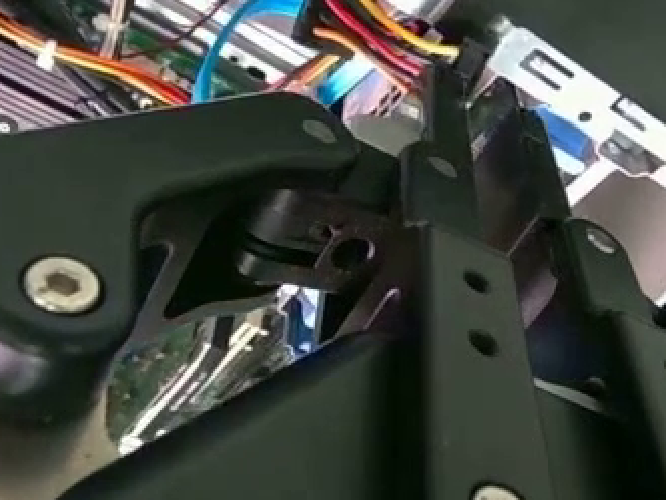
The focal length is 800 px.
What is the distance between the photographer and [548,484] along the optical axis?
2.81 inches

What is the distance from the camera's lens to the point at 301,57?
35.4 cm

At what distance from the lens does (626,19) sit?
14.8 cm

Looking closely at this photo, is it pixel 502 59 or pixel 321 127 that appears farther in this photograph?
pixel 502 59

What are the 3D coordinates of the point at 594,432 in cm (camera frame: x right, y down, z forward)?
(3.0, 2.1, 9.0)

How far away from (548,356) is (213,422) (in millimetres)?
62

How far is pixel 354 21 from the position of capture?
0.170 meters

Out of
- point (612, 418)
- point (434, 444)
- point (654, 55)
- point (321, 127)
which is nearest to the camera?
point (434, 444)

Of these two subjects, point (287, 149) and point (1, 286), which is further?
point (287, 149)

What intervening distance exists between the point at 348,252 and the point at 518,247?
1.34 inches

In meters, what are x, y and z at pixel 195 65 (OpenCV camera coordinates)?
(-0.060, -0.082, 0.352)

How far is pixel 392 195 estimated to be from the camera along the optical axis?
11.6 cm

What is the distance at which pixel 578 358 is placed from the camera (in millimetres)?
108

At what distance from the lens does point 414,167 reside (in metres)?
0.118

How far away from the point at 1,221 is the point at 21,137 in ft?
0.045

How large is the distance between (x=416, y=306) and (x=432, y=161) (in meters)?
0.040

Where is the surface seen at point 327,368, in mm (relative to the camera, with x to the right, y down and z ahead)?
(0, 12, 83)

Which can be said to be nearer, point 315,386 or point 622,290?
point 315,386

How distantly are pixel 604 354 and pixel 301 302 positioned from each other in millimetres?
148

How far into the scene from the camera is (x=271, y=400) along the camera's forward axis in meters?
0.077

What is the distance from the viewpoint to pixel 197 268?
0.115m

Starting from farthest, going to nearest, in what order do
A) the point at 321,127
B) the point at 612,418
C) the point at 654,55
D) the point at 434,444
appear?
the point at 654,55 → the point at 321,127 → the point at 612,418 → the point at 434,444

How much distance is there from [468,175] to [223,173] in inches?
1.68
